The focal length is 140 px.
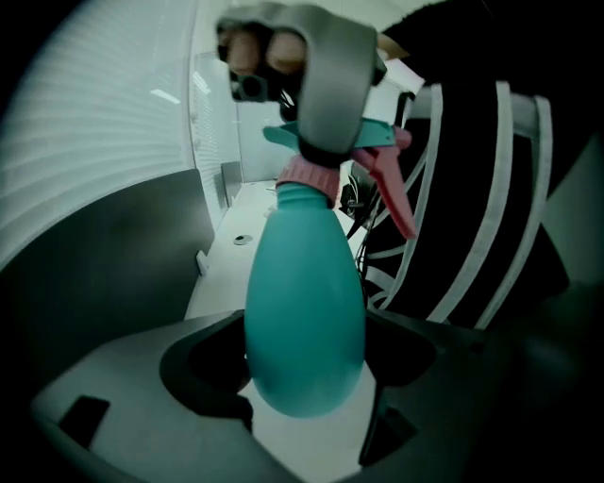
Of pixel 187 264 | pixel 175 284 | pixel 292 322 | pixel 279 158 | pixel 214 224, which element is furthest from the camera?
pixel 279 158

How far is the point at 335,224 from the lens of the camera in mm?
72

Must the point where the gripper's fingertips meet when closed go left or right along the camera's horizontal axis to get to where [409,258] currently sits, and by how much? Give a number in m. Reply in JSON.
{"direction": "right", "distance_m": 0.110}

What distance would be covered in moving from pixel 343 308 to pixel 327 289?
1.3cm

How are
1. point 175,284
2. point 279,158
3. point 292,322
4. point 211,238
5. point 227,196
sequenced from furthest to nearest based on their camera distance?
point 279,158 > point 227,196 > point 211,238 > point 175,284 > point 292,322

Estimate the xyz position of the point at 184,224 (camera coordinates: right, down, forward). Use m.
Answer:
(-0.266, -0.037, 0.268)

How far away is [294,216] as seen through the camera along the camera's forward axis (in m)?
0.068

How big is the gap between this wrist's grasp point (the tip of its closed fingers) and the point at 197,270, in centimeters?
33.7

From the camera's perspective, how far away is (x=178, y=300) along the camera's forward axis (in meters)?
0.207

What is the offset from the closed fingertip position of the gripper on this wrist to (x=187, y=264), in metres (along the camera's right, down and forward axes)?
(-0.261, -0.002, 0.154)

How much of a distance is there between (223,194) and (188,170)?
40.7 centimetres

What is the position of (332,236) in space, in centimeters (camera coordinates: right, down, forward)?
(1.5, -0.2, 6.8)

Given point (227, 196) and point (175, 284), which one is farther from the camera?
point (227, 196)

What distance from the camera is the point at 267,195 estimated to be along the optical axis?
961mm

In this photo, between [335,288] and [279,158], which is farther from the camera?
[279,158]

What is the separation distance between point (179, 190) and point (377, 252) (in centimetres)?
42.8

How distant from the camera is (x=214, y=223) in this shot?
0.532m

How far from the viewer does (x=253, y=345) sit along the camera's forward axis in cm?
6.2

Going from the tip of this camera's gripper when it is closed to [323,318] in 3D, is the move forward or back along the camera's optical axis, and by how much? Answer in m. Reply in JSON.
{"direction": "back", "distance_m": 0.052}

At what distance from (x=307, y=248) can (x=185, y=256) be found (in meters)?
0.323

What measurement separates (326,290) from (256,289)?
0.110 ft

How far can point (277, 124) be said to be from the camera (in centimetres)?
115.5

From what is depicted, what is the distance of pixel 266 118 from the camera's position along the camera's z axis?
110.2cm

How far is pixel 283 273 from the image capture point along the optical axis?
0.062 meters

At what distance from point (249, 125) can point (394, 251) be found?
157.9 centimetres

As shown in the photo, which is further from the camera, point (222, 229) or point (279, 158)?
point (279, 158)

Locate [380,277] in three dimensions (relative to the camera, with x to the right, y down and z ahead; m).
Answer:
(0.134, 0.062, 0.221)
